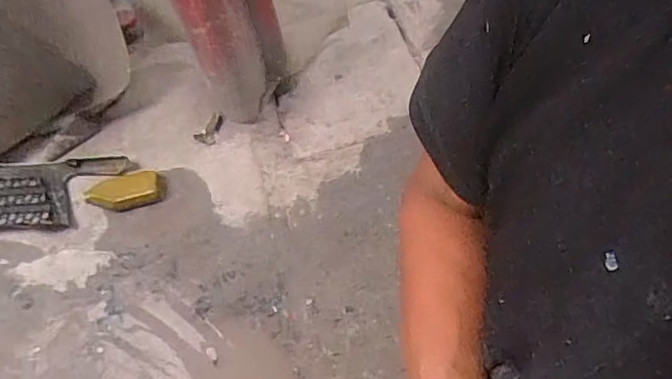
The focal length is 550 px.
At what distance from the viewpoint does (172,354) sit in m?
1.413

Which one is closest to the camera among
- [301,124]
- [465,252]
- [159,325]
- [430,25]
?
[465,252]

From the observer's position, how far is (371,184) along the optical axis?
1.660 metres

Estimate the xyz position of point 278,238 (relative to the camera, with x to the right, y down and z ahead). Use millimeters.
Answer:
(-163, 141, 1560)

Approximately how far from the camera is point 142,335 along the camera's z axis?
143.7 cm

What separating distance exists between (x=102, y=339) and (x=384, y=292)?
760 millimetres

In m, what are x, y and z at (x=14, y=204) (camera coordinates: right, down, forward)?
(-0.969, 0.046, 1.645)

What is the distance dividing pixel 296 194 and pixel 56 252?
0.719 m

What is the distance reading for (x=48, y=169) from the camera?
66.48 inches

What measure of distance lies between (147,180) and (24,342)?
1.793 ft

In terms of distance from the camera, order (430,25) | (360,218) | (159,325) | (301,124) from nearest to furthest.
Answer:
1. (159,325)
2. (360,218)
3. (301,124)
4. (430,25)

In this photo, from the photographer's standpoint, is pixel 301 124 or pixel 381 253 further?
pixel 301 124

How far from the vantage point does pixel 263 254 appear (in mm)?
1539

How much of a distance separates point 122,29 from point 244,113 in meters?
0.481

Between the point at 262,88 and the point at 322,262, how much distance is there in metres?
0.637

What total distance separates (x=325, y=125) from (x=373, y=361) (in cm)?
79.0

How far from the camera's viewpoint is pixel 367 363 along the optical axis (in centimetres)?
136.7

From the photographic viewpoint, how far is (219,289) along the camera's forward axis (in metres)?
1.489

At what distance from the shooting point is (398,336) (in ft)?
4.589

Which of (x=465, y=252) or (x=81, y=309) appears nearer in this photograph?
(x=465, y=252)

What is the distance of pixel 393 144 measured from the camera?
69.20 inches

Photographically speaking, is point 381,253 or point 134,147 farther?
point 134,147

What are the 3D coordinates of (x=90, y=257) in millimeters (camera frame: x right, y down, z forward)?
(-710, 196, 1579)
